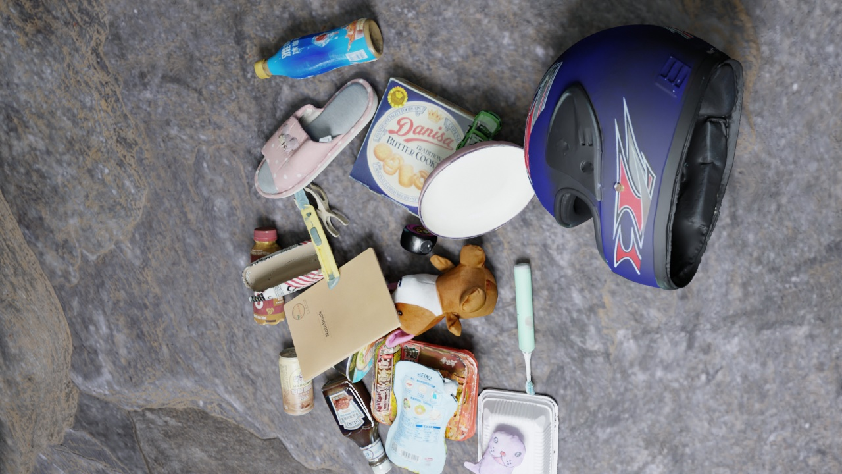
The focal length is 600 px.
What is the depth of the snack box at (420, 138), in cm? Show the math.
Edge pixels: (435, 95), (379, 195)
True size ≈ 18.3 cm
Size in the image = √((435 - 379)² + (195 - 95)²) = 115 px
Depth = focal length · true size / size in the image = 600 · 18.3 / 115 = 95.5 cm
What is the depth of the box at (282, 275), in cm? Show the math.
Edge pixels: (244, 284), (319, 256)
True size ≈ 13.9 cm
Size in the image = √((319 - 244)² + (284 - 256)²) = 80 px
Depth = focal length · true size / size in the image = 600 · 13.9 / 80 = 104.2 cm
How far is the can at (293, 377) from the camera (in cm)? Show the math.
Edge pixels: (292, 347), (300, 415)
True size ≈ 12.8 cm
Size in the image = √((300 - 292)² + (415 - 347)²) = 68 px
Depth = focal length · true size / size in the image = 600 · 12.8 / 68 = 112.9 cm
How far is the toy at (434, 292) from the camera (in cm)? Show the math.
Edge pixels: (391, 295), (497, 295)
True size ≈ 17.1 cm
Size in the image = 497 - 391 = 106 px
Depth = focal length · true size / size in the image = 600 · 17.1 / 106 = 96.8 cm
